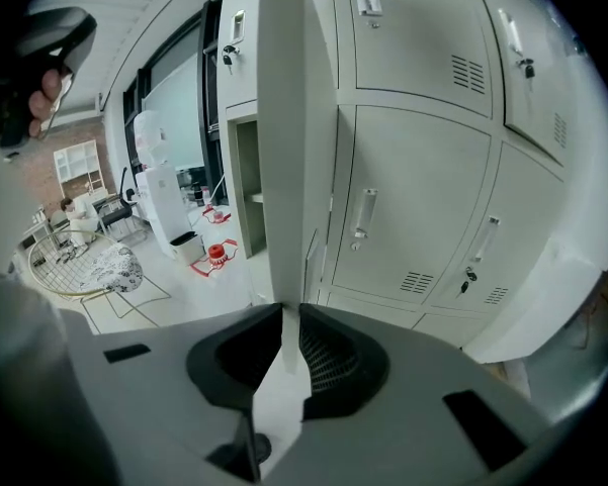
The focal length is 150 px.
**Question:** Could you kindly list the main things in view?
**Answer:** There are metal lockers with keys, a water dispenser, a wire-framed chair with a patterned cushion, white shelves, a bin and some red and white objects on the floor.

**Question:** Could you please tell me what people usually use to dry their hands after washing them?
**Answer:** A towel

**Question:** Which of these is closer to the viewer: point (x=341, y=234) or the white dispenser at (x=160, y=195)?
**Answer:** Point (x=341, y=234).

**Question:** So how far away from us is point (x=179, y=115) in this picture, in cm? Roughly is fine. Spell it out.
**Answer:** One hundred four centimetres.

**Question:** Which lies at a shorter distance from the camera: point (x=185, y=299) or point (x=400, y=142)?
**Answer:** Point (x=400, y=142).

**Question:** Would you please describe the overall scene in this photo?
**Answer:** The photo shows an indoor room seen through a wide-angle lens, with a gripper's jaws in the foreground close to a pale metal cabinet. On the left, the room opens up to a bright floor with furniture and a brick wall at the back. Part of a hand holding a dark object can be seen at the upper left.

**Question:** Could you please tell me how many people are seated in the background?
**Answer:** One person

